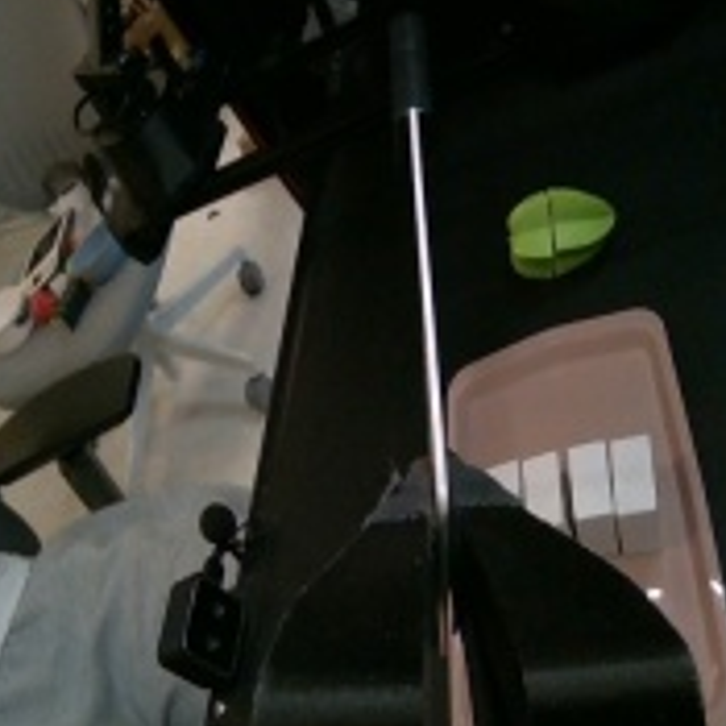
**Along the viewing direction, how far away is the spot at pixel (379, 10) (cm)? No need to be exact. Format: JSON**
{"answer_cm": 67}

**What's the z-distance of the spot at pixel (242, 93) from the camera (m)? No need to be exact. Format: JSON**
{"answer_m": 0.76}

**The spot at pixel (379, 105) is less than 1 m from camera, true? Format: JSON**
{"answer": true}

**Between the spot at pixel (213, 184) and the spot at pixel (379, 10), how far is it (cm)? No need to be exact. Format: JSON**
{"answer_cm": 21}

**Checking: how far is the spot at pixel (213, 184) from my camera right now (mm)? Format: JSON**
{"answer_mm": 678}

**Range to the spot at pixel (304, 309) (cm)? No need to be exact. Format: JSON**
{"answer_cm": 58}

